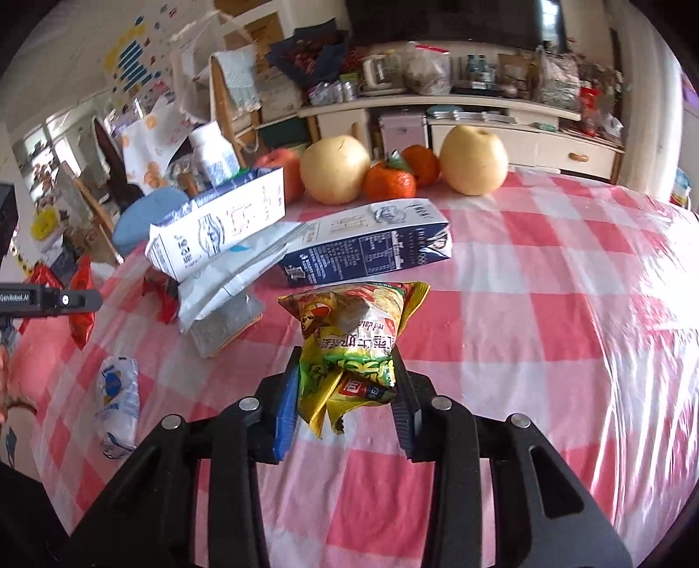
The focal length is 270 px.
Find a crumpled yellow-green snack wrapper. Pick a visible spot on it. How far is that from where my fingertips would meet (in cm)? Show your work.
Where the fingertips would meet: at (347, 358), depth: about 12.9 cm
Crumpled yellow-green snack wrapper: at (354, 341), depth: about 9.7 cm
Forward = object depth - fingertip depth = 9.7 - 12.9 = -3.2 cm
Right of the fingertips: about 0.2 cm
Down from the fingertips: about -1.6 cm
Straight-line distance = sqrt(forward^2 + right^2 + down^2) = sqrt((-3.2)^2 + 0.2^2 + (-1.6)^2) = 3.6 cm
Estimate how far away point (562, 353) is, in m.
0.123
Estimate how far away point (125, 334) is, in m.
0.216
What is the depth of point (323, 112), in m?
1.100
